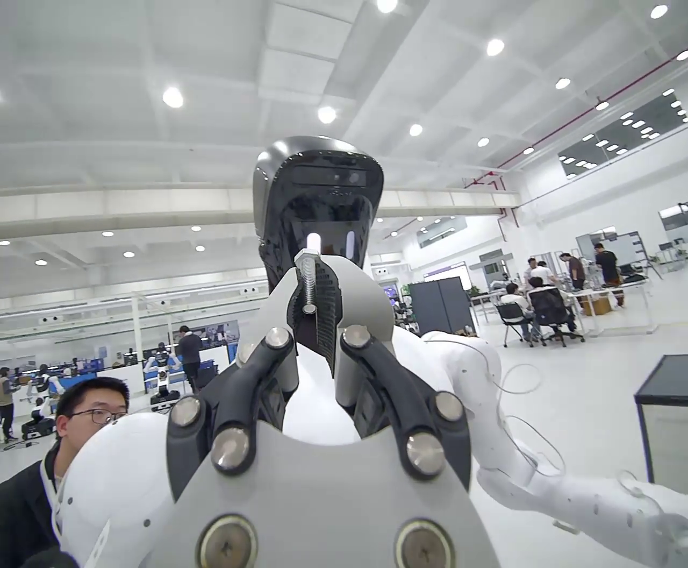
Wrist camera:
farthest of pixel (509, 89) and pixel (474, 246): Pixel (474, 246).
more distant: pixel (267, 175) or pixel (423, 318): Pixel (423, 318).
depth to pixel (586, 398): 2.18 m.
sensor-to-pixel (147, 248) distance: 5.62 m.
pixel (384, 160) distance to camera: 5.01 m.
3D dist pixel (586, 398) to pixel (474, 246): 4.74 m.
